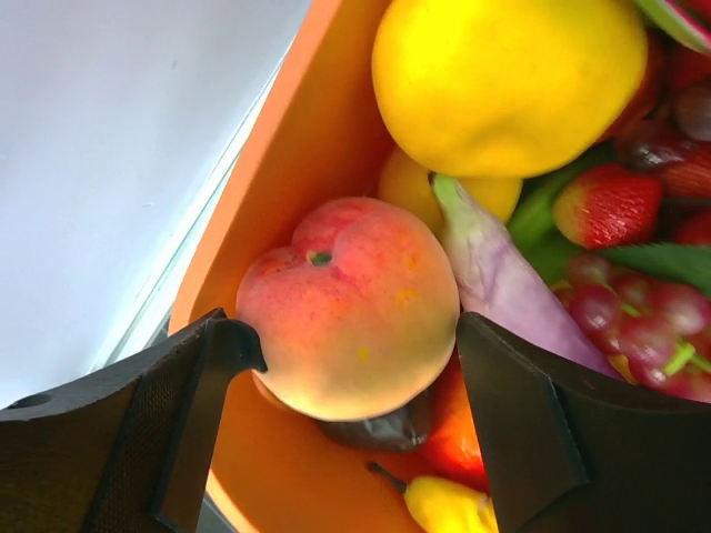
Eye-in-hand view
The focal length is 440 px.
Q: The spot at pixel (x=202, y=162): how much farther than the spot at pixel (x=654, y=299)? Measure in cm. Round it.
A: 17 centimeters
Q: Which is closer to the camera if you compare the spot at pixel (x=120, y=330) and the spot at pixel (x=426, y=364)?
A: the spot at pixel (x=426, y=364)
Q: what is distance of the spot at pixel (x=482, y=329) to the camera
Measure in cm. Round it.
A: 12 centimeters
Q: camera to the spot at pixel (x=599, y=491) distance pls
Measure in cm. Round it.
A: 7 centimeters
